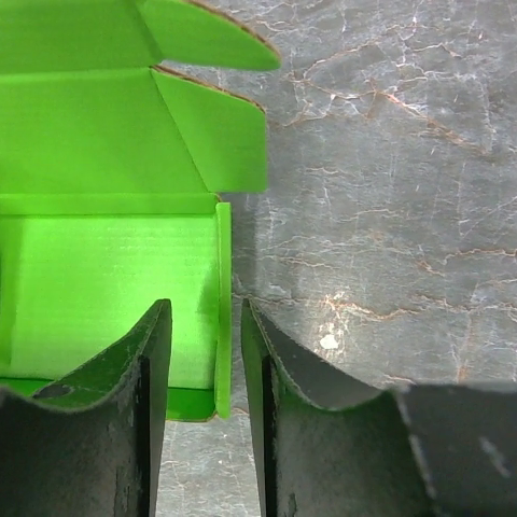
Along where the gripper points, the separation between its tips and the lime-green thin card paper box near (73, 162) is 2.5 cm.
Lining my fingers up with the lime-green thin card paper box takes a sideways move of 4.0 cm left.
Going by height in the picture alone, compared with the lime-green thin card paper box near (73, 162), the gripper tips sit lower.
